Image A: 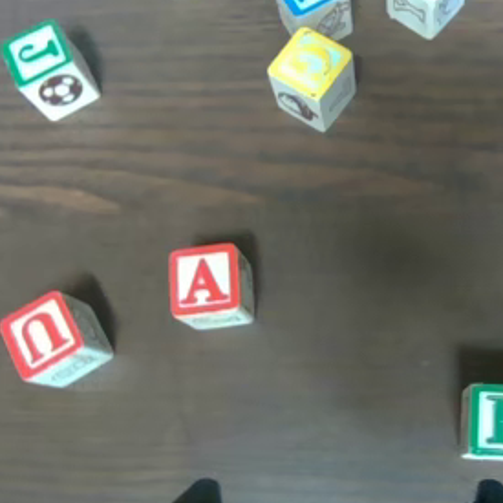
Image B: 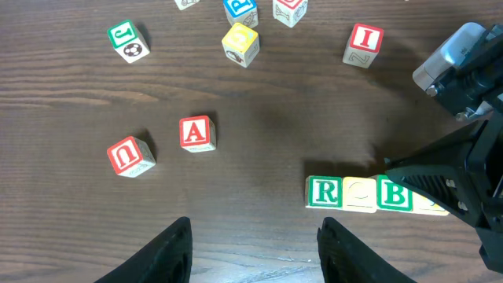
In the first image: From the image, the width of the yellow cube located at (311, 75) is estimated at 0.04 metres.
